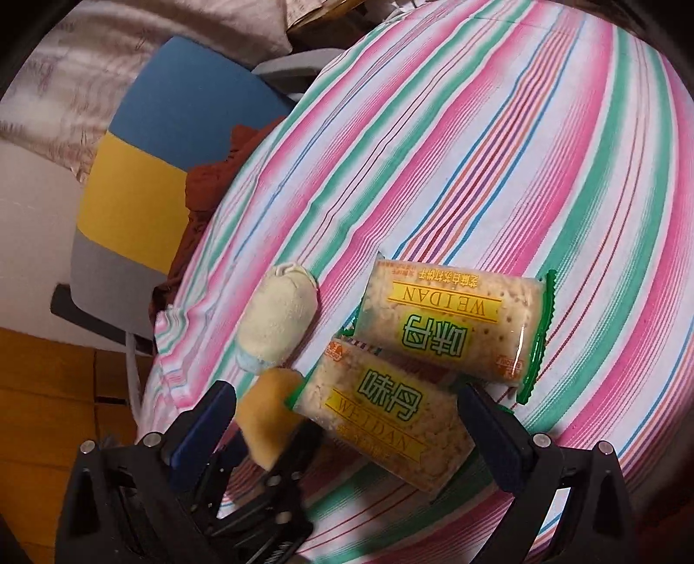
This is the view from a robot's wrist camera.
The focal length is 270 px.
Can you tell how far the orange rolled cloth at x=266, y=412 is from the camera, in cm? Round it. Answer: 17 cm
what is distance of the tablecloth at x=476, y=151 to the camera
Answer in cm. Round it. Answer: 14 cm
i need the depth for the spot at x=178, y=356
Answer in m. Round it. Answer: 0.35 m
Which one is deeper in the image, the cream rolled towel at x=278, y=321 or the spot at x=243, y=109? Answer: The spot at x=243, y=109
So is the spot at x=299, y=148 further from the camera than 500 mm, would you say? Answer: No
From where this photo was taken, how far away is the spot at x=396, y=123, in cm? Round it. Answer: 19 cm
